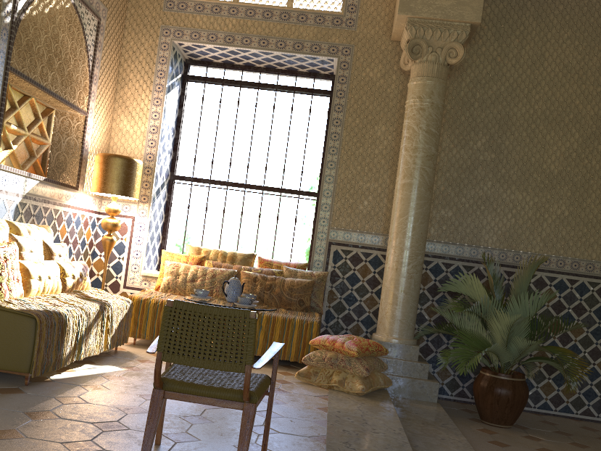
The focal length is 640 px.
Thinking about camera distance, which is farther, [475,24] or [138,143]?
[138,143]

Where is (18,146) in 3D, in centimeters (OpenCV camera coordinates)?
(-376, -105, 850)

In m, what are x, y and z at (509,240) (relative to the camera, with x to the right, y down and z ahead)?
(3.37, 0.24, 10.46)

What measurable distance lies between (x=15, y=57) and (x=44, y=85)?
0.79 m

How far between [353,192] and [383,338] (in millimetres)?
2508

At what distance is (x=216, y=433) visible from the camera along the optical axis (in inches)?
214

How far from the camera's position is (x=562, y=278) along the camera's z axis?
10381mm

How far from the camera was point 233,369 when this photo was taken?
13.6 ft

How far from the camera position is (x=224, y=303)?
283 inches

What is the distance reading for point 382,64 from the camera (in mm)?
10734

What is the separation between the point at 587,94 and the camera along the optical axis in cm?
1054

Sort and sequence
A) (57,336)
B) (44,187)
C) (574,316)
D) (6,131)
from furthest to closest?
(574,316) → (44,187) → (6,131) → (57,336)

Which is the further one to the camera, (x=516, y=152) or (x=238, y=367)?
(x=516, y=152)

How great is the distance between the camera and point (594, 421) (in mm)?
10208

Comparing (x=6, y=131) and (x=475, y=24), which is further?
(x=475, y=24)

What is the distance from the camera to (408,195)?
9.68m

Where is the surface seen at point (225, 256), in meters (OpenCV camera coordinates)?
(-1.23, 0.50, 10.42)

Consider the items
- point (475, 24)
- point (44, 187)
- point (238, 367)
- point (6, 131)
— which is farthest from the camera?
point (475, 24)

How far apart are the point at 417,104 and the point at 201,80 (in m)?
4.23

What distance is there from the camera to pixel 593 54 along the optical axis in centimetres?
1057

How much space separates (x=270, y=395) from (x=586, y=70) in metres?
8.35

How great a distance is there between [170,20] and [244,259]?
4.25 m

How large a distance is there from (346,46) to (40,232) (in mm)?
5746
